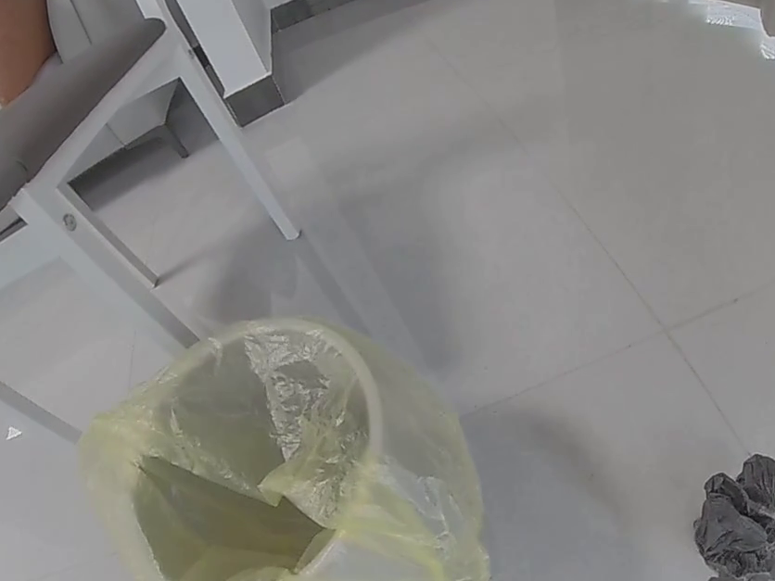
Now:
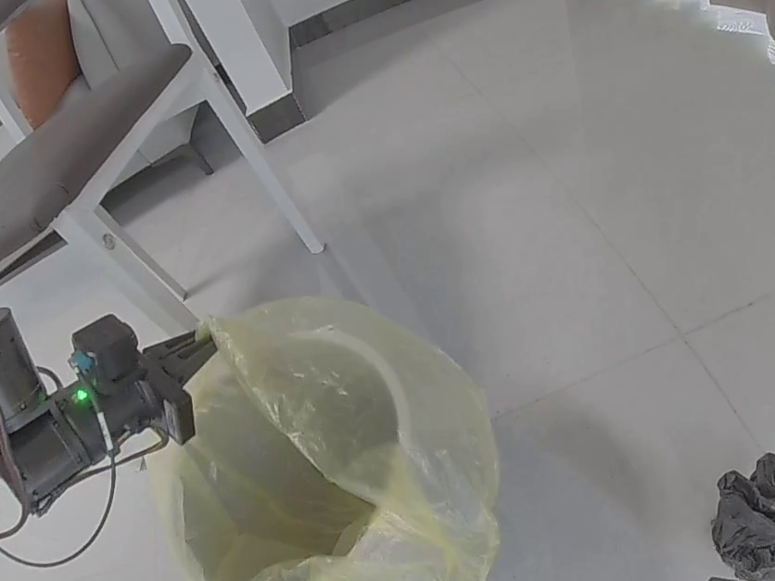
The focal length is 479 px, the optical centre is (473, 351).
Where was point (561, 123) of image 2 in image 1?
[546, 112]
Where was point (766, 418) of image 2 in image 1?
[750, 418]
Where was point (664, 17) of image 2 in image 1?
[653, 8]
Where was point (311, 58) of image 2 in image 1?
[292, 41]
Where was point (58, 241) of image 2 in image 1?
[19, 222]
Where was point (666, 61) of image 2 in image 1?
[654, 53]
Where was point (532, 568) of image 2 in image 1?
[511, 569]
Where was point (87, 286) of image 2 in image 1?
[50, 270]
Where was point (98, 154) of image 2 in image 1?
[61, 130]
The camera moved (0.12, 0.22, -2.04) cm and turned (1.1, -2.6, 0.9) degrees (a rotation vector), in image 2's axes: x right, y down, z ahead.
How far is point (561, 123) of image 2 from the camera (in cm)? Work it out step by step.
Same point in image 1: (546, 112)
Lens distortion: too large to triangulate
Depth by eye ≈ 90.1 cm
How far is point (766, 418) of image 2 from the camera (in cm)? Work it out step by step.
Same point in image 1: (750, 418)
Lens distortion: too large to triangulate
Depth by eye ≈ 49.9 cm
